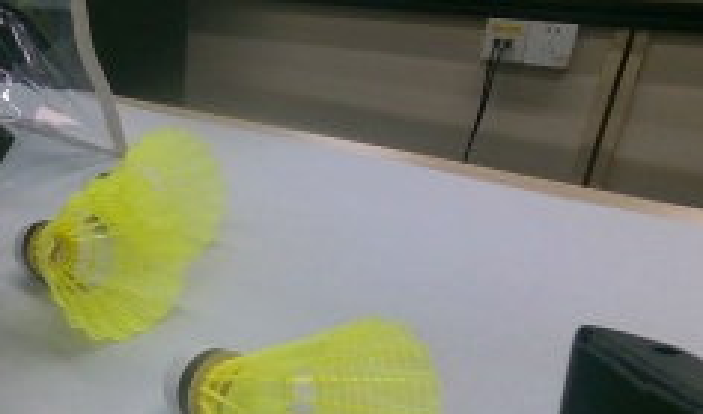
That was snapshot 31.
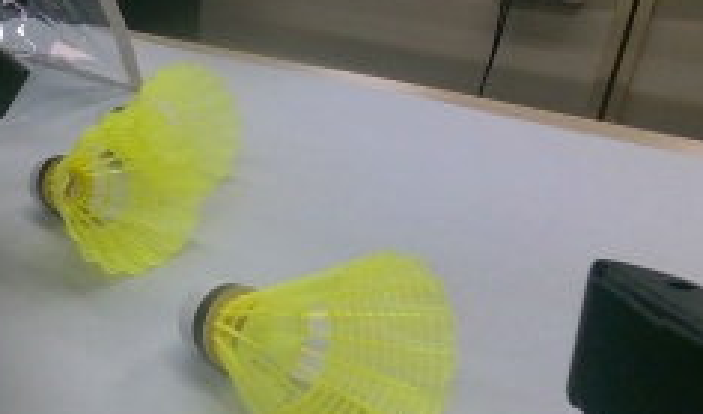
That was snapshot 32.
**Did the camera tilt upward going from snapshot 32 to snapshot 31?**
yes

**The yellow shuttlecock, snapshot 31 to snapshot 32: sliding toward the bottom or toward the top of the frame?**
toward the top

